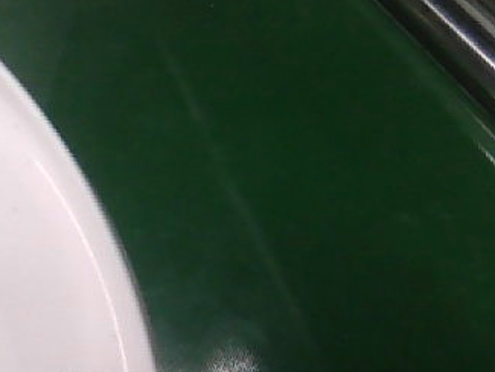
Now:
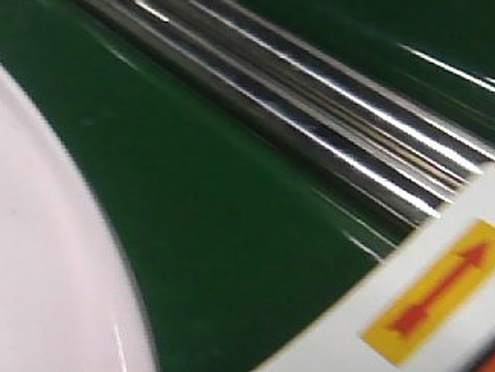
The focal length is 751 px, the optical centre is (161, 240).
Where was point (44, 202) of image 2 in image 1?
moved
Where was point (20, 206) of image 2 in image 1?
moved
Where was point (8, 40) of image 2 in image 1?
[294, 36]
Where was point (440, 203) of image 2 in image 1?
out of view
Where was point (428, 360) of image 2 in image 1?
out of view
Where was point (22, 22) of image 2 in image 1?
[316, 11]
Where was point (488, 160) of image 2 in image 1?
out of view
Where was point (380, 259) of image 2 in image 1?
out of view
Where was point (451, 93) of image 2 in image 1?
out of view
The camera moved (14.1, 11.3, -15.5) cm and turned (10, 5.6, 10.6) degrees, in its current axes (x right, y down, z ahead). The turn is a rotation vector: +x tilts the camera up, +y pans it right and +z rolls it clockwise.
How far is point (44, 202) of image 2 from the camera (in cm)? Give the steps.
Match in image 1: it moved, so can't triangulate
Depth by eye ≈ 14.3 cm
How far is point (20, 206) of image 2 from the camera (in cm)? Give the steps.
Match in image 1: it moved, so can't triangulate
Depth by eye ≈ 14.6 cm
